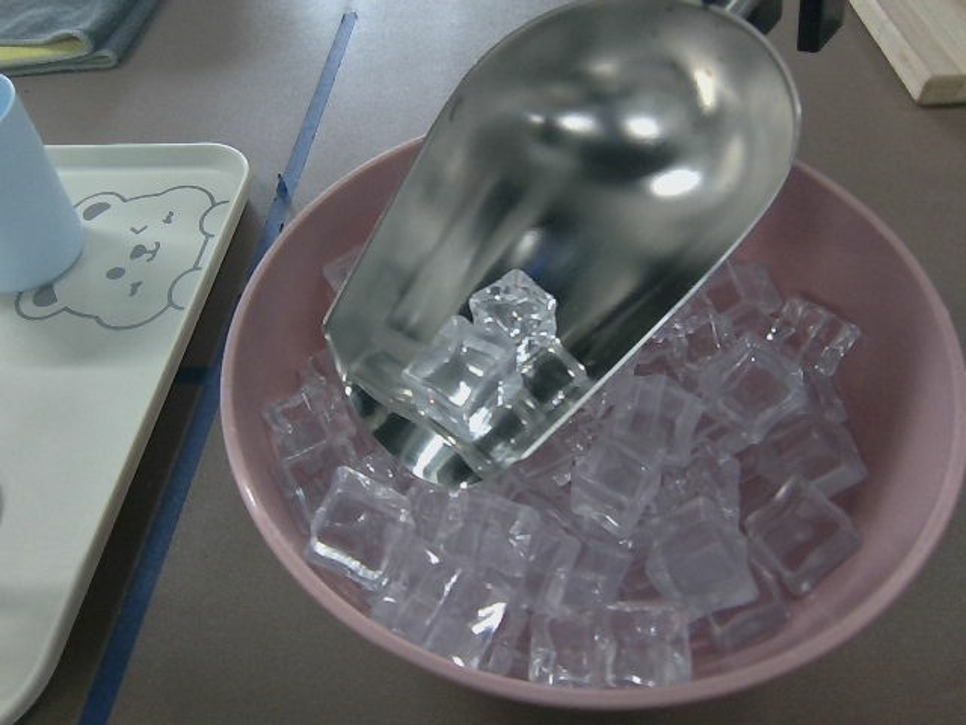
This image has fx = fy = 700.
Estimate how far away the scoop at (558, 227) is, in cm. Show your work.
Physical size ~ 8.4 cm
Edge pixels: (440, 116), (660, 323)
Size in the image = sqrt((660 - 440)**2 + (323 - 116)**2) = 302 px
Depth = focal length * physical size / size in the image = 700 * 8.4 / 302 = 19.5 cm
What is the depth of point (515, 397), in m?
0.179
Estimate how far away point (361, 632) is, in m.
0.151
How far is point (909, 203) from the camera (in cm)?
35.5
